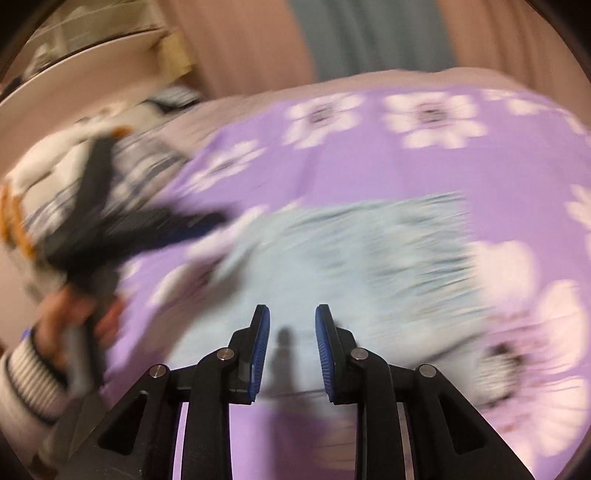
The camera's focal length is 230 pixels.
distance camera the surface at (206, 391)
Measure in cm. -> About 5.6 cm.
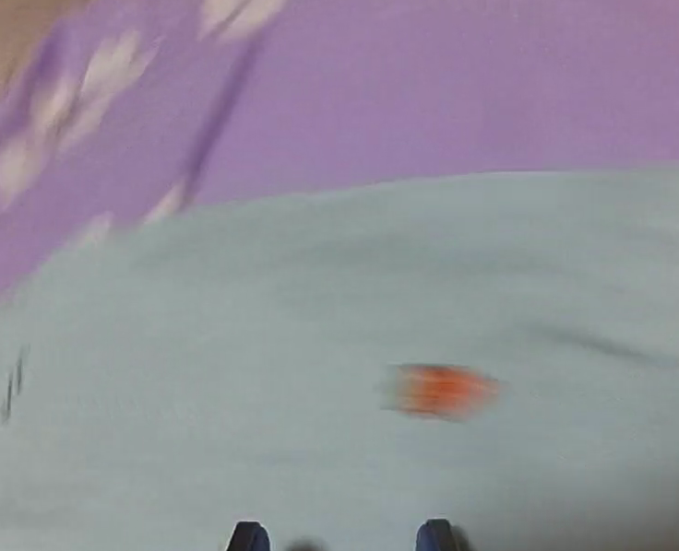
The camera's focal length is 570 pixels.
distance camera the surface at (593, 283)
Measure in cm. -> About 14.3 cm.
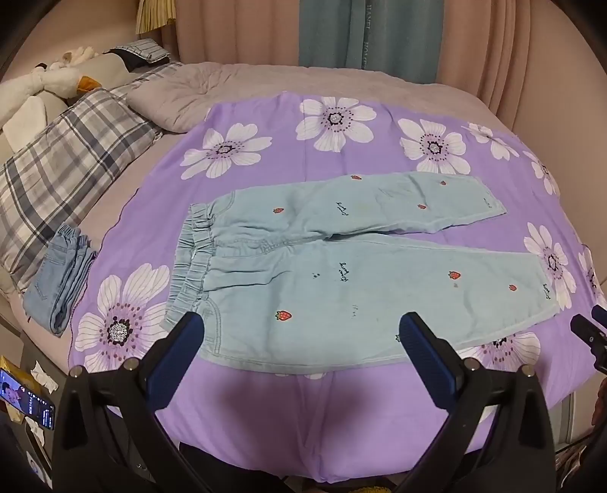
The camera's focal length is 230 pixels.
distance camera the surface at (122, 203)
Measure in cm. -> About 43.8 cm.
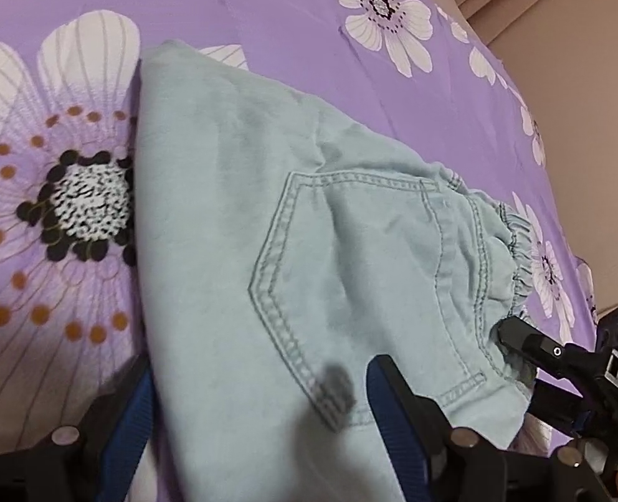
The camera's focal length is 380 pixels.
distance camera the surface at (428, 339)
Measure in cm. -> About 15.6 cm.
